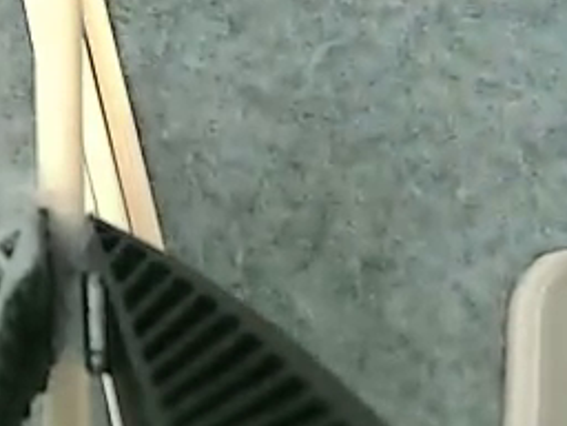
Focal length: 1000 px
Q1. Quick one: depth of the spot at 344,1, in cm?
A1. The range from the camera to the spot at 344,1 is 23.5 cm.

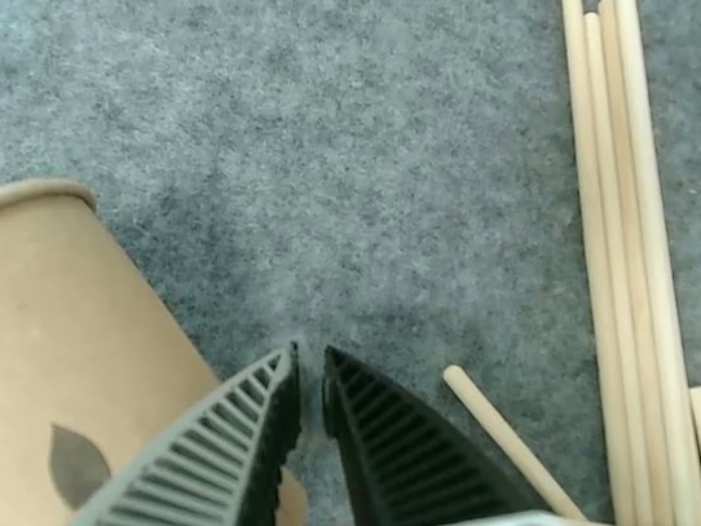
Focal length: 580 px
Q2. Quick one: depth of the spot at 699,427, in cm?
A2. The range from the camera to the spot at 699,427 is 16.1 cm.

